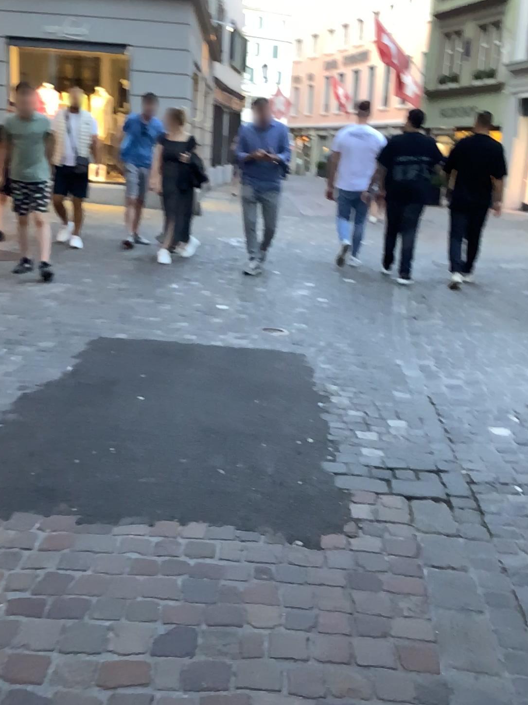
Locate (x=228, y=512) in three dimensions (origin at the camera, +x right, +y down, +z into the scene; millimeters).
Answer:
(-121, 545, 2693)

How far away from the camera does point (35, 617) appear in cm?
204

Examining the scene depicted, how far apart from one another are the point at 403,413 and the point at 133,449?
1386 millimetres

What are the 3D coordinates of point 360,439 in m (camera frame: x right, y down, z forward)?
(0.42, 0.38, 3.45)

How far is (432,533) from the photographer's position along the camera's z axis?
2.65 metres

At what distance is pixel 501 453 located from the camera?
3.38m

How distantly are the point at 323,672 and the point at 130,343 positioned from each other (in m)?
2.96

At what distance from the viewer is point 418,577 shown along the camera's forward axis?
93.7 inches

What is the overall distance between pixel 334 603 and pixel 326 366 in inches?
93.9

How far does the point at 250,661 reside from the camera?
1.93 meters

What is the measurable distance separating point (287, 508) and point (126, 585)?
0.73 meters

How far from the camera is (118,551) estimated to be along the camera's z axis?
2374 mm

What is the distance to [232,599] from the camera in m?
2.18

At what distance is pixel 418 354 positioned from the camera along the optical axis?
485 cm

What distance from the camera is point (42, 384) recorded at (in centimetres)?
381

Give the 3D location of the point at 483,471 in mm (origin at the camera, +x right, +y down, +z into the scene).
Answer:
(893, 483, 3183)
